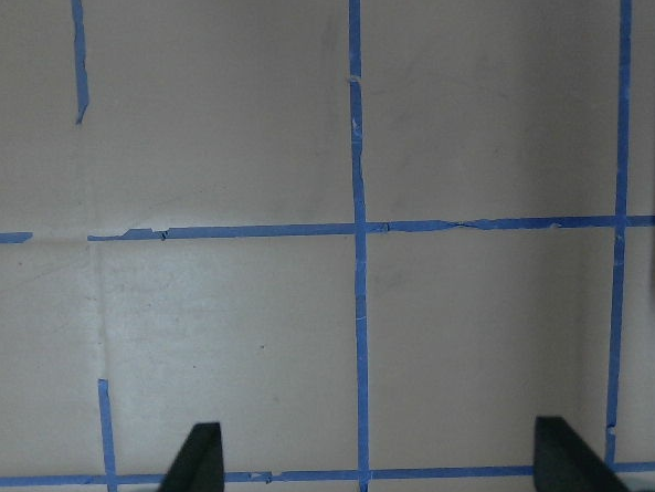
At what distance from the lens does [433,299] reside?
472mm

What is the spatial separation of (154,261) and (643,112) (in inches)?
18.19

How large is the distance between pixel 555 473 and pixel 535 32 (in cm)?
41.4

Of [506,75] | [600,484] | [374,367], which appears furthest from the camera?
[374,367]

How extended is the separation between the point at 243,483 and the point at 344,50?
41.7 cm

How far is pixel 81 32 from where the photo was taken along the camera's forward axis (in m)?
0.451

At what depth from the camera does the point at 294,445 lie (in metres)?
0.493

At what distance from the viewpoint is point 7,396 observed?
0.495 metres

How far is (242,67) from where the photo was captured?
45.1 centimetres

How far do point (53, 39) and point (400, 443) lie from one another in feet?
1.595

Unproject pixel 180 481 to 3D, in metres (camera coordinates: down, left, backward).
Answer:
(0.053, 0.033, -0.115)

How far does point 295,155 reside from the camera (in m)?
0.459

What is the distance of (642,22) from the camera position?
436mm

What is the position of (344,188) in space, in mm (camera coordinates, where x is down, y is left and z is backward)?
(-52, -15, -461)

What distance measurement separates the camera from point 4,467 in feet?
1.653

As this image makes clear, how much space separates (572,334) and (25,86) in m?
0.546

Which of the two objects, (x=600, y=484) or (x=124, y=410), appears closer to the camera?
(x=600, y=484)

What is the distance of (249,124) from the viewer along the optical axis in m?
0.457

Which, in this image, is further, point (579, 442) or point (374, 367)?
point (374, 367)

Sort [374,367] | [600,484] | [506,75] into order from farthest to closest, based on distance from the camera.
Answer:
[374,367]
[506,75]
[600,484]

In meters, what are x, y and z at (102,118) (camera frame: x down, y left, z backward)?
(-0.114, 0.201, -0.460)

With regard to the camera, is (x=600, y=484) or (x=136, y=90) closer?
(x=600, y=484)

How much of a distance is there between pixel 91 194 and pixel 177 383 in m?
0.192
